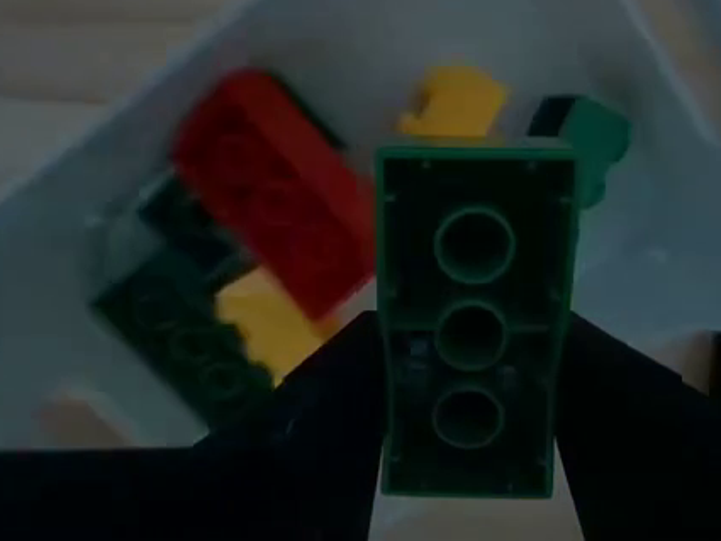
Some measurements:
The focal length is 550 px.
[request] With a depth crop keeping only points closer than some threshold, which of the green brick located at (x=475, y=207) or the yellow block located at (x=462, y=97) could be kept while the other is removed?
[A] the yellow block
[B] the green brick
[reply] B
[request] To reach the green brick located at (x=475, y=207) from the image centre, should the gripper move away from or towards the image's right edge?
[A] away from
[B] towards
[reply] B
